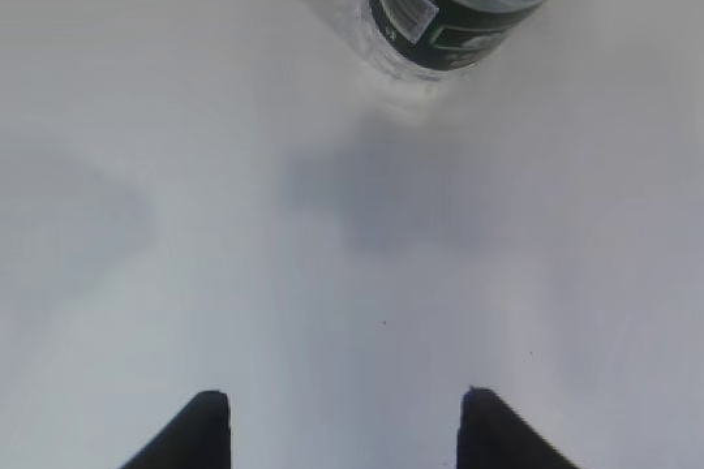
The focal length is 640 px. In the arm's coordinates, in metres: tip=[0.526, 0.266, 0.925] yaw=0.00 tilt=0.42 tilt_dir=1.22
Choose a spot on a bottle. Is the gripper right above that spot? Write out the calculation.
Bottle: pixel (445, 22)
Spot straight below the gripper: (286, 351)
Gap right in the picture: about 0.047 m
Gap up in the picture: about 0.116 m
Picture right, in the arm's axes = (cos(yaw), sin(yaw)) = (cos(0.00), sin(0.00)) = (1.000, 0.000)
Picture up, in the arm's axes = (-sin(yaw), cos(yaw)) = (0.000, 1.000)
Move = gap right * picture right + gap up * picture up = 0.047 * (1.000, 0.000) + 0.116 * (0.000, 1.000) = (0.047, 0.116) m
Goal = tip + move = (0.526, 0.266) + (0.047, 0.116) = (0.573, 0.382) m
Length of the move = sqrt(0.047^2 + 0.116^2) = 0.125 m
Lined up (within 0.02 m)? 0.125 >= 0.02, so no
